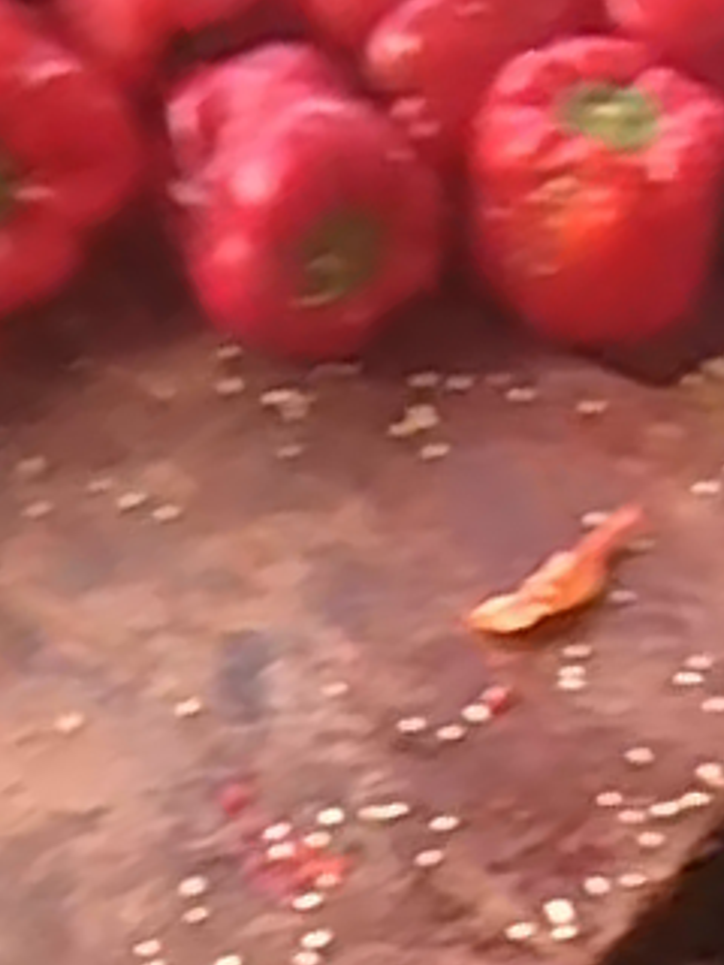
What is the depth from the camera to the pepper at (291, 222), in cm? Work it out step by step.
Opposite edges: (303, 43), (303, 363)
Real size across the view ≈ 9.9 cm
Size in the image = 363 − 43 = 320 px
Focal length ≈ 1910 px
Distance = focal length × real size ÷ size in the image = 1910 × 9.9 ÷ 320 = 59.1 cm
